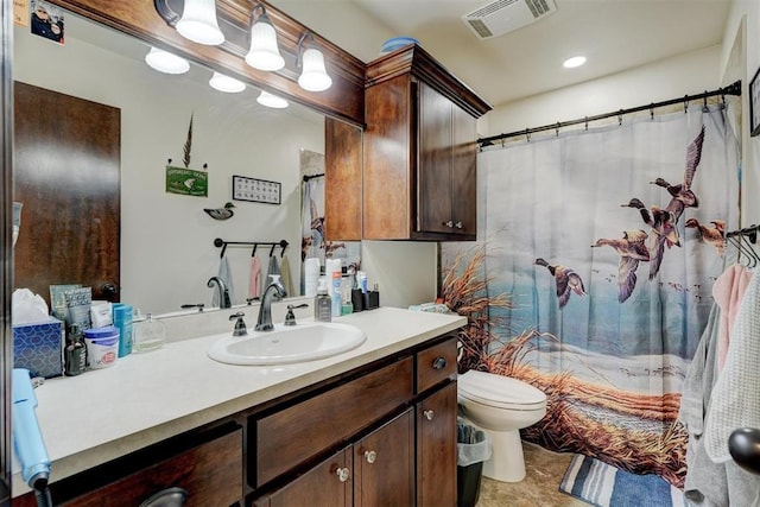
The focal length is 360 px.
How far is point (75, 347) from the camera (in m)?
0.886
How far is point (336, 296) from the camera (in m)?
1.662
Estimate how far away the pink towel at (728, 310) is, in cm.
118.9
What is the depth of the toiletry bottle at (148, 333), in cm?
110.1
